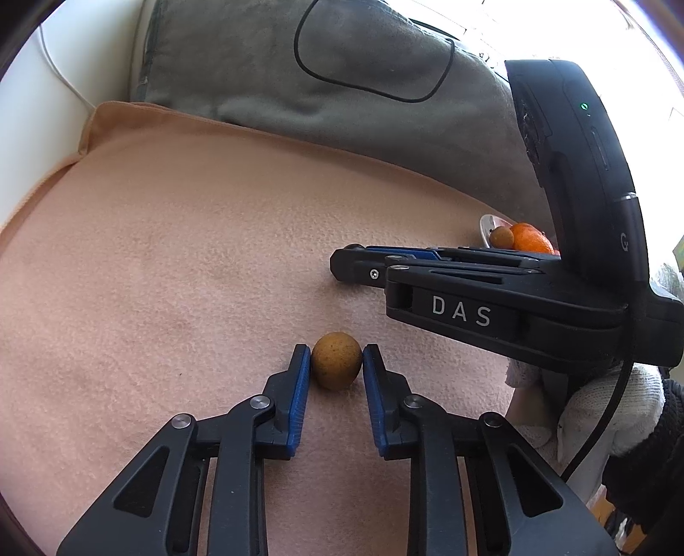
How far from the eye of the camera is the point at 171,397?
88 millimetres

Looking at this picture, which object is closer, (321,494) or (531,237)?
(321,494)

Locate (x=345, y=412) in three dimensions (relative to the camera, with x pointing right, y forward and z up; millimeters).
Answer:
(4, 114, -60)

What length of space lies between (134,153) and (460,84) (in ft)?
1.153

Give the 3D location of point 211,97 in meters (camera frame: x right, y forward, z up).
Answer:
(-0.144, 0.218, 0.213)

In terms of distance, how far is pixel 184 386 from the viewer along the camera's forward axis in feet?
0.309

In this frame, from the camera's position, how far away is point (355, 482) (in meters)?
0.092

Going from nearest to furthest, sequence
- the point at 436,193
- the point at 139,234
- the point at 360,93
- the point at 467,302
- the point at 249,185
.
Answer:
the point at 467,302
the point at 139,234
the point at 249,185
the point at 360,93
the point at 436,193

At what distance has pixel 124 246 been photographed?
123mm

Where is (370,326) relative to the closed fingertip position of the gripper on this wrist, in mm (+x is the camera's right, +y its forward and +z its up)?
(19, 22, 10)

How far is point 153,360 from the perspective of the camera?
0.095 m

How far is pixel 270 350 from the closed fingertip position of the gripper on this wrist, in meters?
0.033

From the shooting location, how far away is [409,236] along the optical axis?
0.748ft

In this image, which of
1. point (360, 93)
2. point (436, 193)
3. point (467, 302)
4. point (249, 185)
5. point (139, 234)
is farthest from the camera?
point (436, 193)

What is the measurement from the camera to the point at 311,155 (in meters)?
0.259

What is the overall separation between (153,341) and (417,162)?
30.8 centimetres

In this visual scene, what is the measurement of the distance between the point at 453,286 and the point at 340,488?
9.4cm

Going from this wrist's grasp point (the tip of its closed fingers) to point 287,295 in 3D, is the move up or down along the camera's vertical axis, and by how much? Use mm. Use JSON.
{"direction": "up", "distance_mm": 28}

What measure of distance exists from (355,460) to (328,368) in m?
0.046

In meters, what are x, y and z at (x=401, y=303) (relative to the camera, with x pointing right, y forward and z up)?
(0.023, 0.093, -0.007)

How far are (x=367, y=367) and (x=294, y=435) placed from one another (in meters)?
0.045

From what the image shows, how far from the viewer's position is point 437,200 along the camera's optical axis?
29.4 centimetres

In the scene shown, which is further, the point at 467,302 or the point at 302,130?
the point at 302,130

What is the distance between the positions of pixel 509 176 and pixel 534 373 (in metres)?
0.326

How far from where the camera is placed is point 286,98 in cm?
22.6

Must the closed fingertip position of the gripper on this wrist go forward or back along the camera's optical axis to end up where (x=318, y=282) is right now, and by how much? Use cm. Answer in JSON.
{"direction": "forward", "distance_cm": 3.0}
